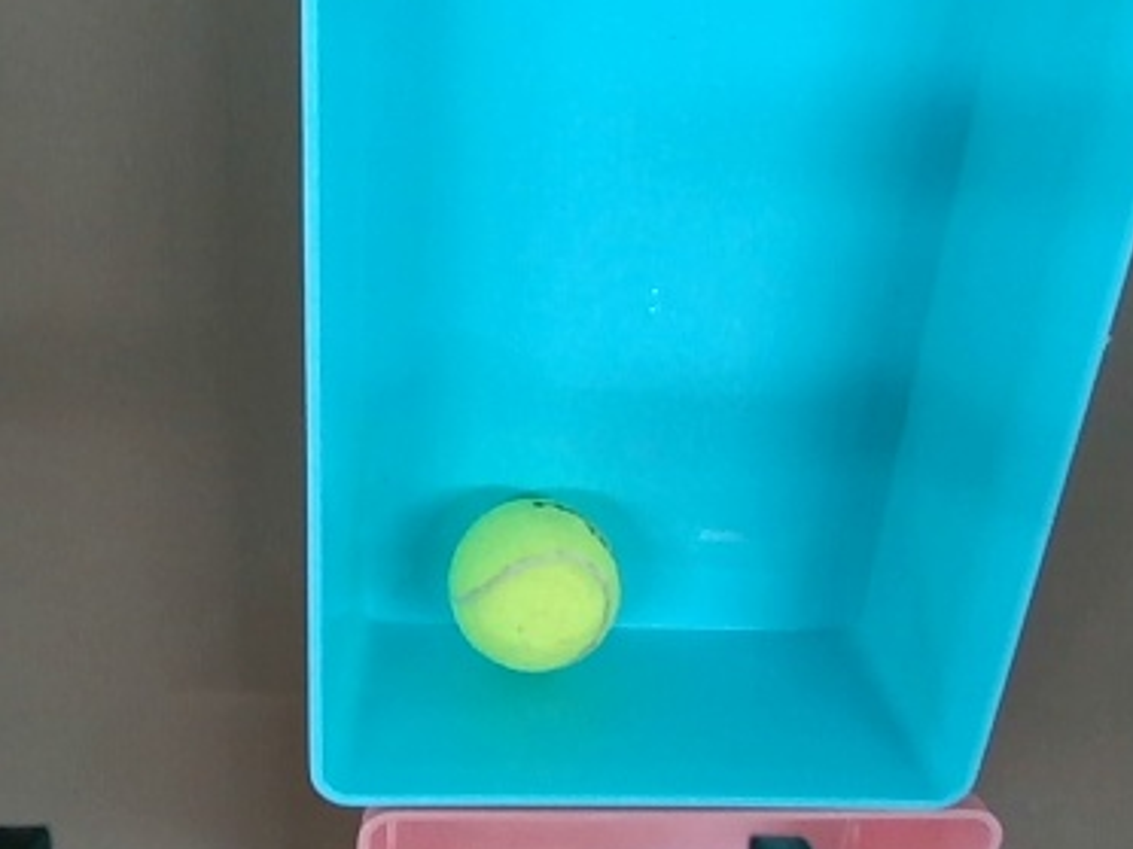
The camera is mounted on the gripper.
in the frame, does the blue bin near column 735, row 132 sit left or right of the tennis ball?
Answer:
Right.
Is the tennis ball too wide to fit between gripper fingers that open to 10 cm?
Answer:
No.
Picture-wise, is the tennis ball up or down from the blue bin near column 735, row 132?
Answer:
Down.
